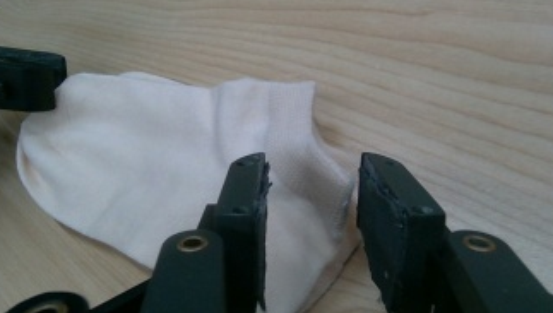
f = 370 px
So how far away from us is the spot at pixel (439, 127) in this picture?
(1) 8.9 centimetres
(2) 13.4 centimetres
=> (2) 13.4 centimetres
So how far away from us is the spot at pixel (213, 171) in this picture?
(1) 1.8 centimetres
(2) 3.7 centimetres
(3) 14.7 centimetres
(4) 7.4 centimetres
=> (3) 14.7 centimetres
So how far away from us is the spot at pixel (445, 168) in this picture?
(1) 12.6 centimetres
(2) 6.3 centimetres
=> (1) 12.6 centimetres
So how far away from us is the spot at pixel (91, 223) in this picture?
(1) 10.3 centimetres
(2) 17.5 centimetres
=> (2) 17.5 centimetres
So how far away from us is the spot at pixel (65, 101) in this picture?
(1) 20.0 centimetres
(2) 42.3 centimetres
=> (1) 20.0 centimetres
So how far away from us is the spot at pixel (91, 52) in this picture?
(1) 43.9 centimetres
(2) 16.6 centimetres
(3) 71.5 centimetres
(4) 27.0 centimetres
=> (4) 27.0 centimetres
